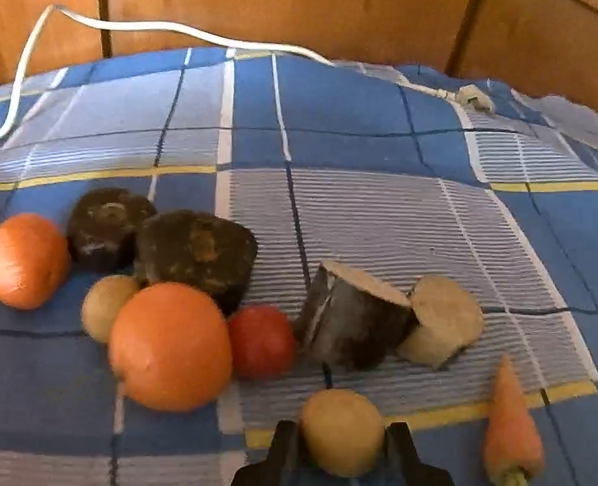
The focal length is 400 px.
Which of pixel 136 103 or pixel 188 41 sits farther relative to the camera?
pixel 188 41

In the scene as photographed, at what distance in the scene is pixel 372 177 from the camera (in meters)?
0.23

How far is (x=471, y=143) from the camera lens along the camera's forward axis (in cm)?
26.2

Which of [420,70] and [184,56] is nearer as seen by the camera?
[184,56]

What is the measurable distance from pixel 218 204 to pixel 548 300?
17.9cm

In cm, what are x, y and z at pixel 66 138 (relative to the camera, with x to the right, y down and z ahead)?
(-16.0, -8.0, 23.9)

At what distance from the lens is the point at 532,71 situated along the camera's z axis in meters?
0.42

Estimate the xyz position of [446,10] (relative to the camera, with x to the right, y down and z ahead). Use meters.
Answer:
(0.150, -0.269, 0.369)

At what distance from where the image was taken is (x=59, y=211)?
187 millimetres

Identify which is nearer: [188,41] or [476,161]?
[476,161]

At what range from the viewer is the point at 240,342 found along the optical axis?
122mm

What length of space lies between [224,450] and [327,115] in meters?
0.23

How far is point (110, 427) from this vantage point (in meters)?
0.11

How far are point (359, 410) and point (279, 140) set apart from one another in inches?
7.32

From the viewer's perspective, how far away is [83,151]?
0.23 m

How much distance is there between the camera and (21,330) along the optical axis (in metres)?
0.14

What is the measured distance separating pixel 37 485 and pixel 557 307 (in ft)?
0.80

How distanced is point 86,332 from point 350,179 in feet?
0.53

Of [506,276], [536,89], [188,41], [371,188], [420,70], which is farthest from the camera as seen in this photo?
[536,89]

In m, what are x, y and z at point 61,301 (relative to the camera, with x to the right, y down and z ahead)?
(-0.102, 0.019, 0.148)

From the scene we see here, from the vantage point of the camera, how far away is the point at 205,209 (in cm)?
19.8

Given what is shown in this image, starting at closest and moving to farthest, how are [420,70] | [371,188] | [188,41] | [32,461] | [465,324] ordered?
1. [32,461]
2. [465,324]
3. [371,188]
4. [188,41]
5. [420,70]

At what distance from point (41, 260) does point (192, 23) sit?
1.058ft
